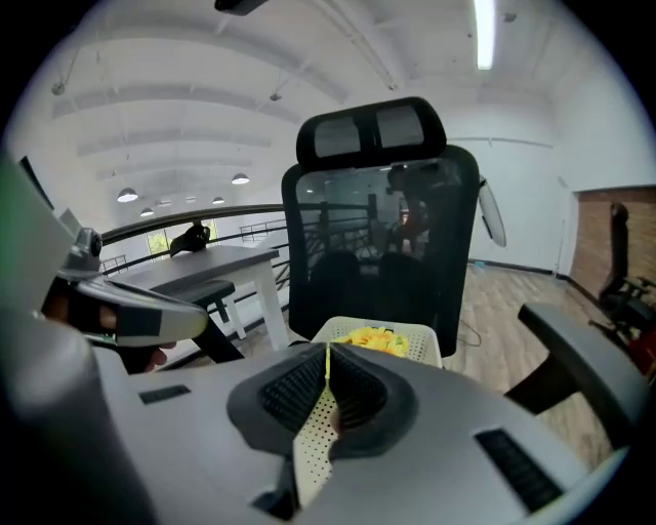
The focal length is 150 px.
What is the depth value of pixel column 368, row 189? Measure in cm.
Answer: It's about 35.1 centimeters away.
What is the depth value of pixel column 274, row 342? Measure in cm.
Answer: It's about 49.4 centimeters away.
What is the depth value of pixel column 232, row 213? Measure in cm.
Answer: It's about 103.6 centimeters away.
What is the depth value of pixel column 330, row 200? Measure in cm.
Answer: It's about 39.2 centimeters away.
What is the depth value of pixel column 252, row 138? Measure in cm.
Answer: It's about 343.3 centimeters away.
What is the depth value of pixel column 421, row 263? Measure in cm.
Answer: It's about 30.9 centimeters away.
